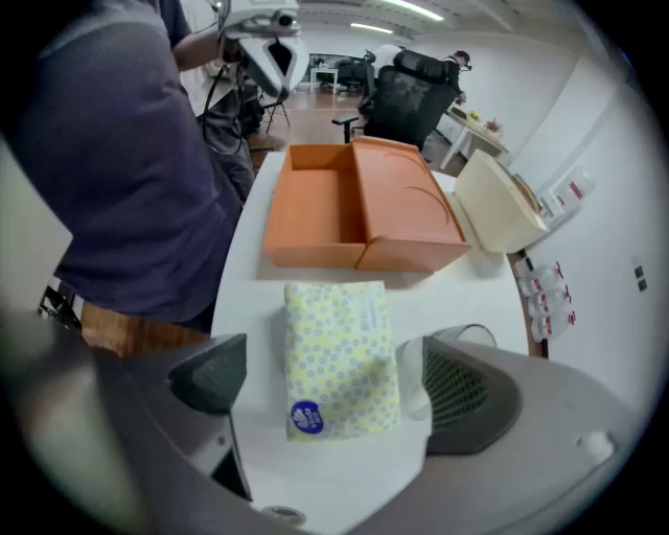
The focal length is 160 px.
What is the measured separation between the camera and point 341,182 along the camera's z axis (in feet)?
0.94

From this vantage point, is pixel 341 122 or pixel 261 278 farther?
pixel 341 122

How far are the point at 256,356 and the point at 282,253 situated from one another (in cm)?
12.6

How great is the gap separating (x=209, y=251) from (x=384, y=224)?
0.26 meters

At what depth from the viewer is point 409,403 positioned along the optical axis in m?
0.15

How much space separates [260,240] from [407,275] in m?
0.22

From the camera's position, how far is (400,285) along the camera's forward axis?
8.32 inches

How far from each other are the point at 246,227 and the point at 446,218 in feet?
0.98

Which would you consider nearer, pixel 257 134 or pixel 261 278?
pixel 261 278

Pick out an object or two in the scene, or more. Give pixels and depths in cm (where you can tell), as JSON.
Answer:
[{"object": "container", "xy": [355, 204], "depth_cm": 26.3}, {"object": "tissue pack", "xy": [342, 355]}]

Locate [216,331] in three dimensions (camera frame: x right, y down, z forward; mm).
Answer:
(-149, 85, 164)

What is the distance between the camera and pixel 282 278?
20.2 cm

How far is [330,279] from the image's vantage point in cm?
20.7

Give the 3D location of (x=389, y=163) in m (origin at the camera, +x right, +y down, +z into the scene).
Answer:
(0.091, -0.169, 0.230)

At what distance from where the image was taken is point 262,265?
0.21 metres

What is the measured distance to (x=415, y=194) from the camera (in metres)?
0.20

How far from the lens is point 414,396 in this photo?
0.15m

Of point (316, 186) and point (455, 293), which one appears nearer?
point (455, 293)
